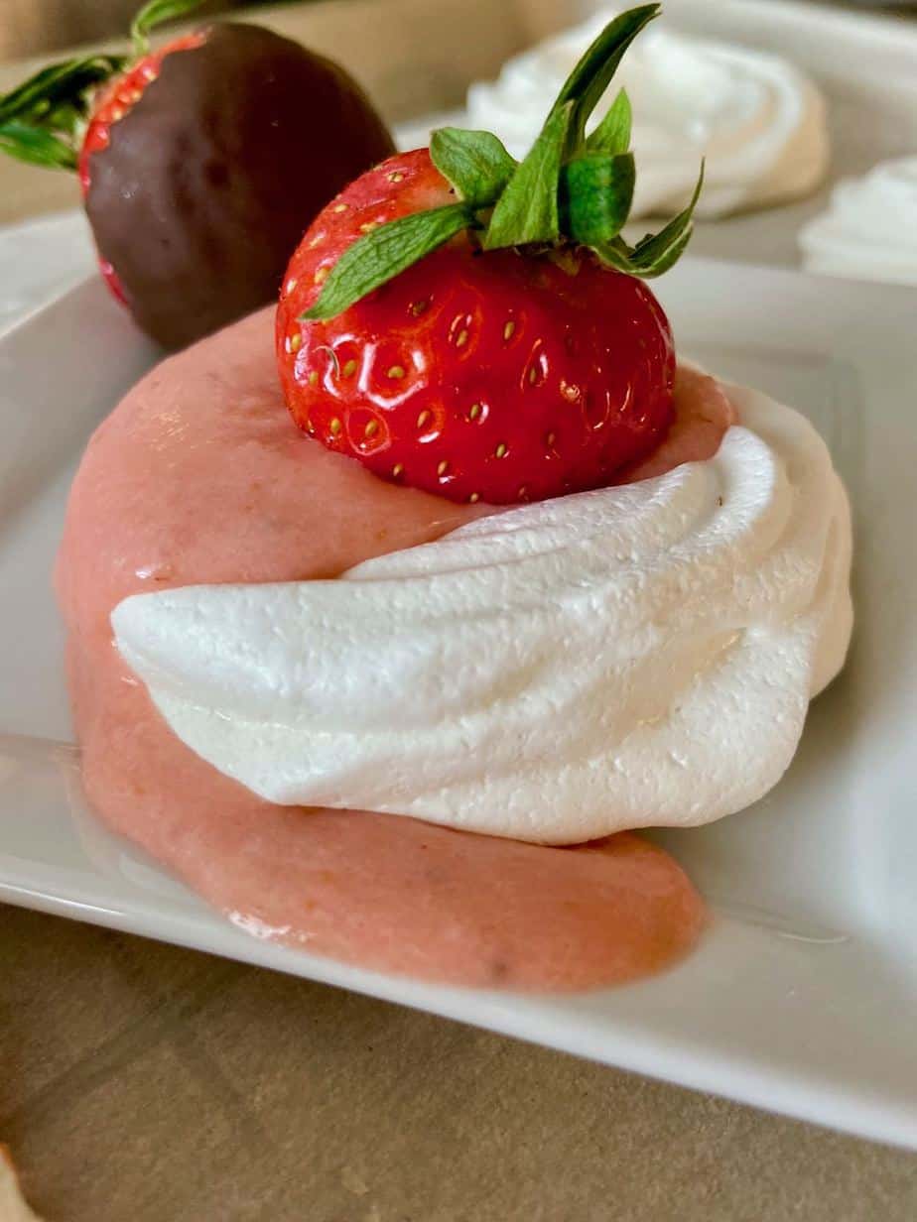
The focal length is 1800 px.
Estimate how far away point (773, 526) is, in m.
0.17
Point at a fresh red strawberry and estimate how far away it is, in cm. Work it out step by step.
Pixel: (474, 358)
Edge pixels: (284, 296), (669, 421)
Apparent span = √((669 − 284)² + (421 − 296)²) = 405 px
True span ≈ 3.8 cm
Distance = focal length × true span / apparent span = 1800 × 3.8 / 405 = 16.9 cm
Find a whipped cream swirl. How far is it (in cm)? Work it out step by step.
Pixel: (534, 651)
Edge pixels: (174, 723), (847, 589)
Apparent span = √((847 − 174)² + (723 − 589)²) = 686 px
True span ≈ 6.2 cm
Distance = focal length × true span / apparent span = 1800 × 6.2 / 686 = 16.3 cm
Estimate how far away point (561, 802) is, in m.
0.16
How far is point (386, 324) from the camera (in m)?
0.17
